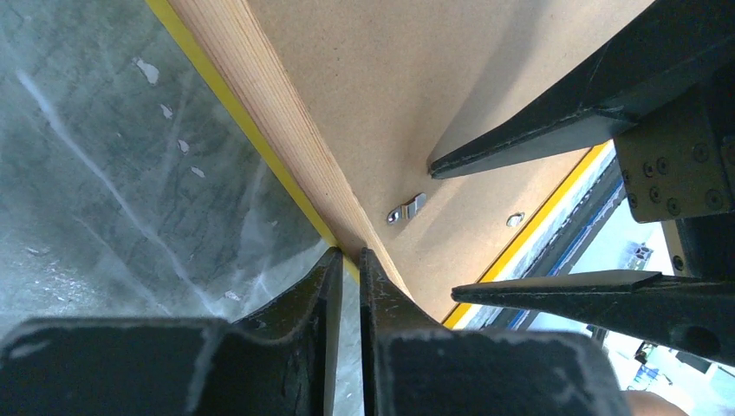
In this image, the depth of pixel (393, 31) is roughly five inches.
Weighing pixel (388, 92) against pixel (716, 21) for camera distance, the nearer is pixel (716, 21).
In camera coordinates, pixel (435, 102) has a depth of six inches.
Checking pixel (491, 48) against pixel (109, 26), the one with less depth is pixel (109, 26).
